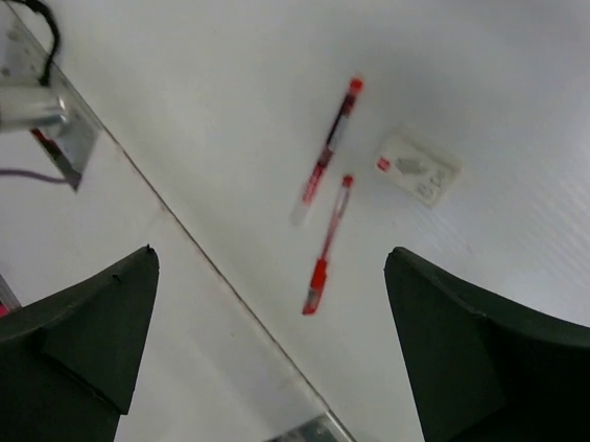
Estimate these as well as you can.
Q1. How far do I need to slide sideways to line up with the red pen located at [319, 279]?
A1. 41 mm right to line up with the red pen located at [319, 279].

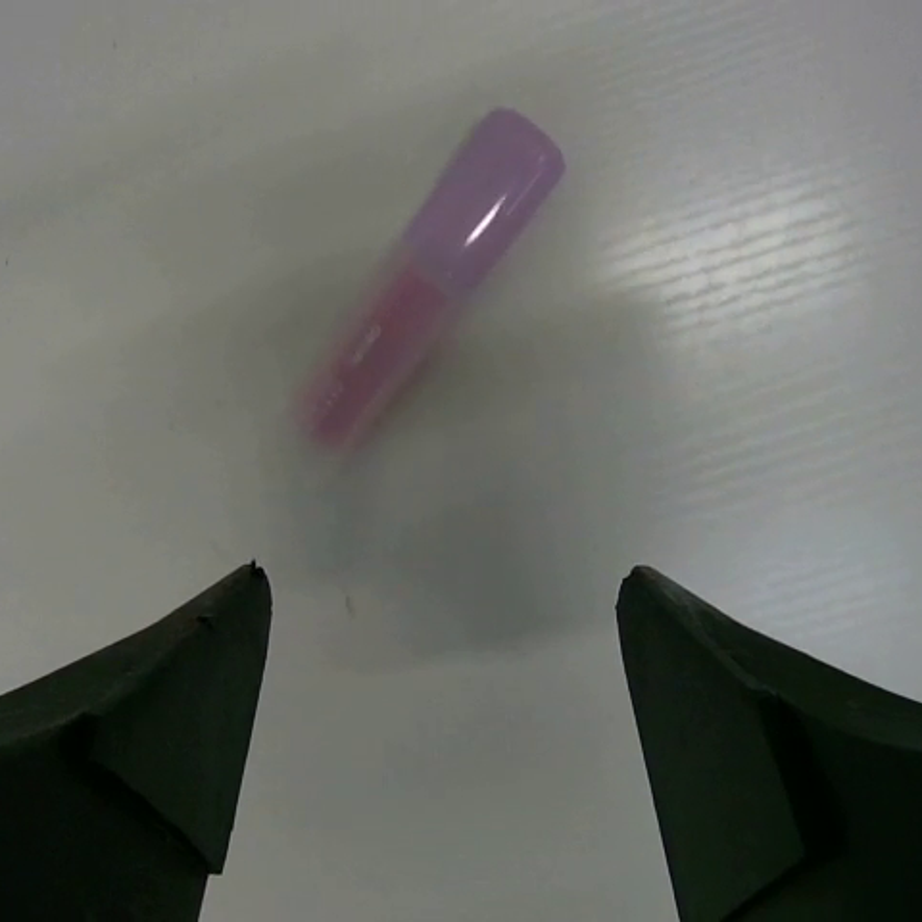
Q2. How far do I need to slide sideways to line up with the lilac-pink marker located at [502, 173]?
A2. 15 mm right to line up with the lilac-pink marker located at [502, 173].

